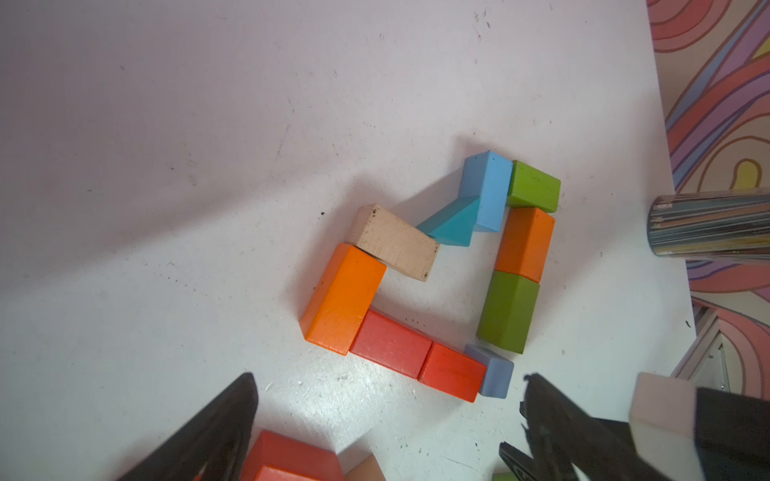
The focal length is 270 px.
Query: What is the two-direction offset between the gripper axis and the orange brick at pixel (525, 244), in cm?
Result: It's 12.3 cm right and 2.5 cm down in the gripper's frame.
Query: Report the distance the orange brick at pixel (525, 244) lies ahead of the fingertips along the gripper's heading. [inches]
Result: 5.8 in in the pointing direction.
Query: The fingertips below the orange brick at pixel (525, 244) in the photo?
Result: Yes.
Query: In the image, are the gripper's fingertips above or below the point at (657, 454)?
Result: In the image, the gripper's fingertips are above the point at (657, 454).
